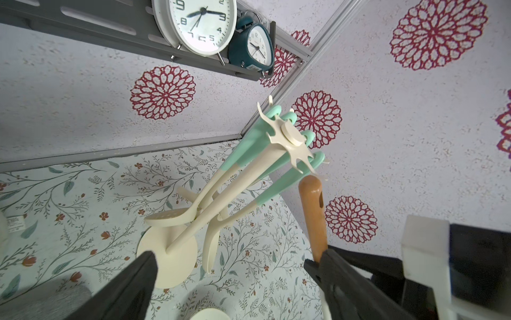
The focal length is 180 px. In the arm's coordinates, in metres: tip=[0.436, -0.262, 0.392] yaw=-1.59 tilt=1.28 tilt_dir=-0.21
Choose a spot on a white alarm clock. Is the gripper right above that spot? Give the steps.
White alarm clock: pixel (196, 23)
Where the gripper would land: (133, 316)
Gap right in the image ≈ -0.077 m, after correcting for the viewing angle (in raw pixels, the point is right of the landing spot)
Gap up in the image ≈ 0.257 m
Image right, in the arm's axes = (cos(yaw), sin(yaw)) = (cos(-1.59), sin(-1.59)) = (-0.019, -1.000)
Image up, in the arm's axes = (-sin(yaw), cos(yaw)) = (1.000, -0.019)
Move = gap right * image right + gap up * image up = -0.077 * (-0.019, -1.000) + 0.257 * (1.000, -0.019) = (0.258, 0.072) m
Target = tip + move = (0.436, -0.262) + (0.258, 0.072) = (0.694, -0.190) m
Length of the move = sqrt(0.258^2 + 0.072^2) = 0.268 m
Lined up (within 0.02 m)? 0.268 >= 0.02, so no
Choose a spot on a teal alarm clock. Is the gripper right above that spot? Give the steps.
Teal alarm clock: pixel (251, 46)
Where the gripper would land: (133, 316)
Gap right in the image ≈ 0.019 m
Gap up in the image ≈ 0.360 m
Image right, in the arm's axes = (cos(yaw), sin(yaw)) = (cos(-1.59), sin(-1.59)) = (-0.019, -1.000)
Image up, in the arm's axes = (-sin(yaw), cos(yaw)) = (1.000, -0.019)
Move = gap right * image right + gap up * image up = 0.019 * (-0.019, -1.000) + 0.360 * (1.000, -0.019) = (0.360, -0.026) m
Target = tip + move = (0.436, -0.262) + (0.360, -0.026) = (0.796, -0.288) m
Length of the move = sqrt(0.360^2 + (-0.026)^2) = 0.361 m
Lined up (within 0.02 m)? 0.361 >= 0.02, so no
